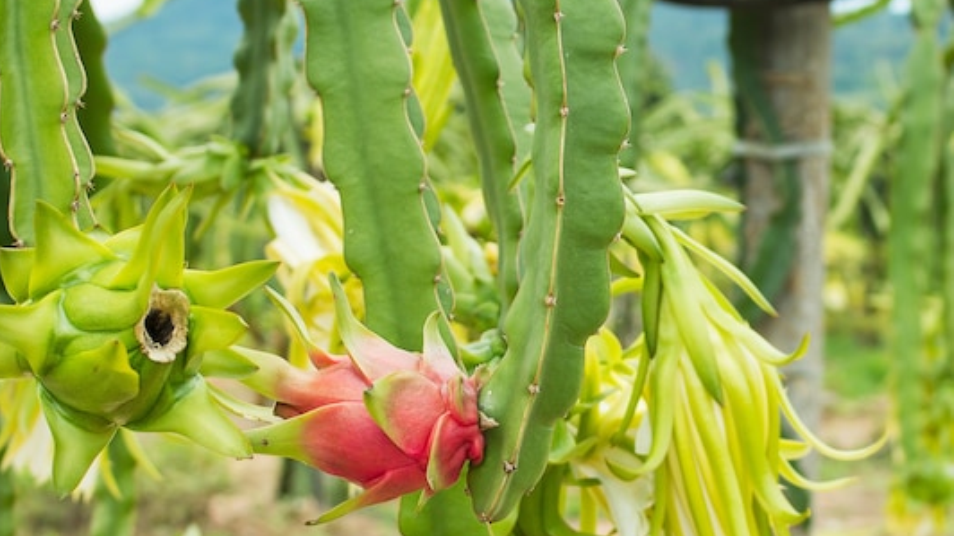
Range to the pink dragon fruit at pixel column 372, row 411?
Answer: 878 mm
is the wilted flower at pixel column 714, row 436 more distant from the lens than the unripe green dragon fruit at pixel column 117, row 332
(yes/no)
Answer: Yes
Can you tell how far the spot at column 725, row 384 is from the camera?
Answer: 1094 mm
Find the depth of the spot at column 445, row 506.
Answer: 1051 mm
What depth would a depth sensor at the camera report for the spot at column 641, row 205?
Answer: 1076 mm
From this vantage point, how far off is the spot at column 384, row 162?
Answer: 1025 mm
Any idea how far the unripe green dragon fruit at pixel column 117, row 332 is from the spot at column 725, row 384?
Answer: 379 mm
